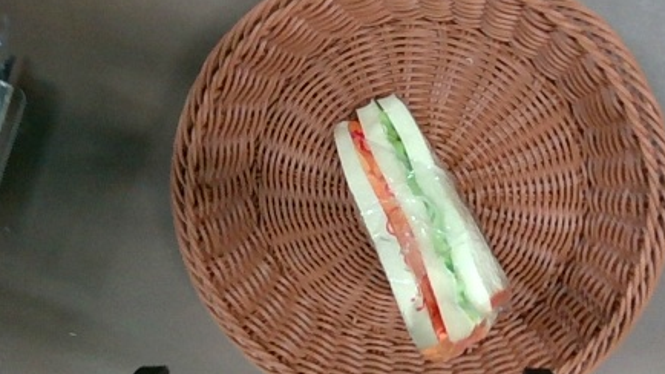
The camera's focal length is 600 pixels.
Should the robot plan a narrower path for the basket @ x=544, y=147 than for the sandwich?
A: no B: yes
A
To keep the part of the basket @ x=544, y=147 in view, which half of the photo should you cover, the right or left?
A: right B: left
B
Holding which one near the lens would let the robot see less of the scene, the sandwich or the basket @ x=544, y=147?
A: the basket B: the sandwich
A
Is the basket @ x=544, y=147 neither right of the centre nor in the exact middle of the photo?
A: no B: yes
A
